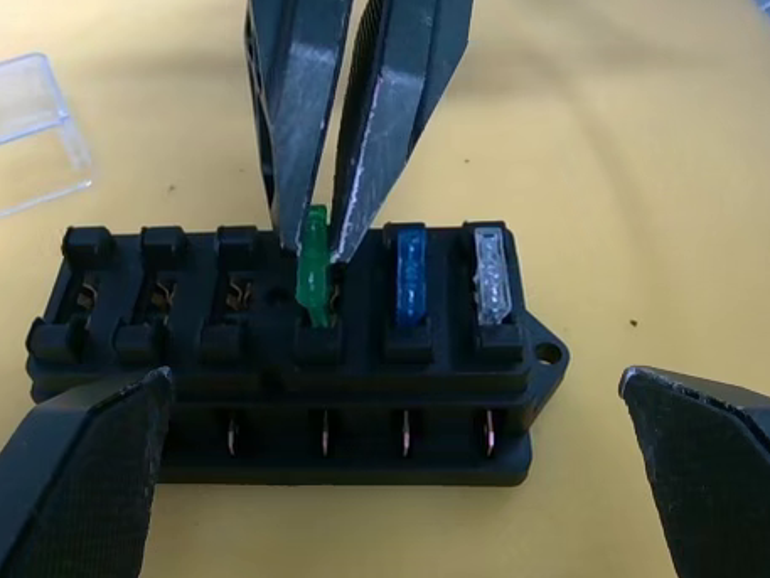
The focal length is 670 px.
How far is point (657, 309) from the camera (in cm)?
15.2
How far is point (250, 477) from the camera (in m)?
0.13
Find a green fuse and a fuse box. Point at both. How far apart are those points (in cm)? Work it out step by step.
Green fuse: at (315, 262), depth ~ 11.8 cm
Fuse box: at (302, 363), depth ~ 11.6 cm
Offset in the image plane ~ 1.8 cm
Depth offset = 11.8 - 11.6 = 0.2 cm
Straight-line distance = sqrt(offset in the image plane**2 + depth offset**2) = sqrt(1.8**2 + 0.2**2) = 1.8 cm
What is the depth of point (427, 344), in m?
0.11
